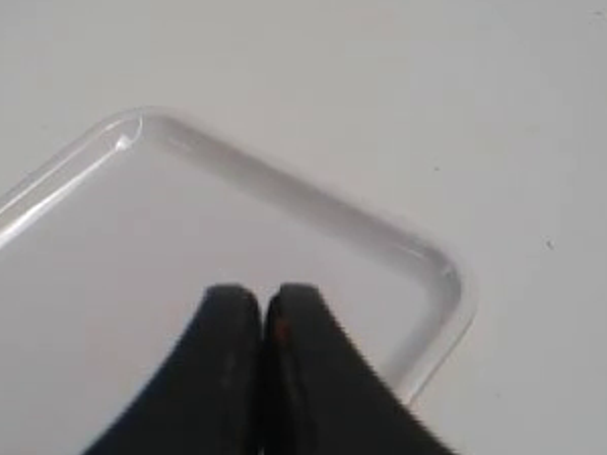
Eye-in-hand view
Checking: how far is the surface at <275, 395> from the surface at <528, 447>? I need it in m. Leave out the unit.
0.279

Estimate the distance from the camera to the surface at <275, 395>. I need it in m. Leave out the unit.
0.099

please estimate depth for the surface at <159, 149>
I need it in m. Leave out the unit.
0.465

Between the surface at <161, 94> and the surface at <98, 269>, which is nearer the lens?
surface at <98, 269>

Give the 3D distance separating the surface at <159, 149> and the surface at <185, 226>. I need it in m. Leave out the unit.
0.052

